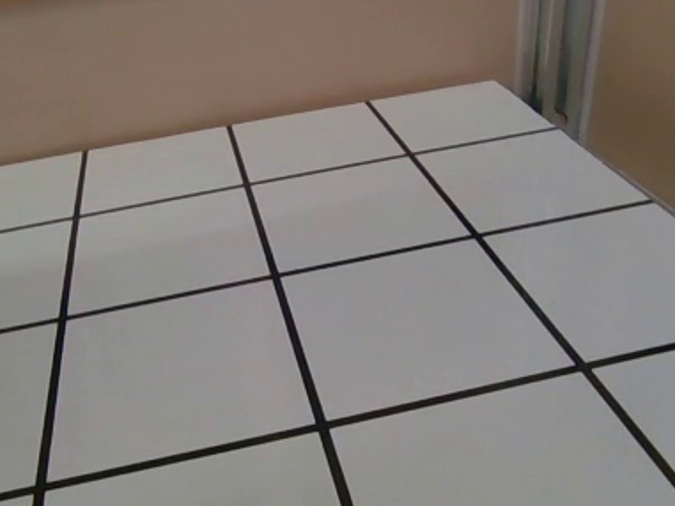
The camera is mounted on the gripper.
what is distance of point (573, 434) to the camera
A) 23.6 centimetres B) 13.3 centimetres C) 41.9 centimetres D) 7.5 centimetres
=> A
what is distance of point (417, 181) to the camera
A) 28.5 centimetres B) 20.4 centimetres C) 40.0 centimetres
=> C
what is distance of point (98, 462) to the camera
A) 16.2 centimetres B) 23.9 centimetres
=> B
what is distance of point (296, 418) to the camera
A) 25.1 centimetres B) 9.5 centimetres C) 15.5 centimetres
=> A
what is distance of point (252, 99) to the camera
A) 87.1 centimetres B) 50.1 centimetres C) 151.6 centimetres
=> B
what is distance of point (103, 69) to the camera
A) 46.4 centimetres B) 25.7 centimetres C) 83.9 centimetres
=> A
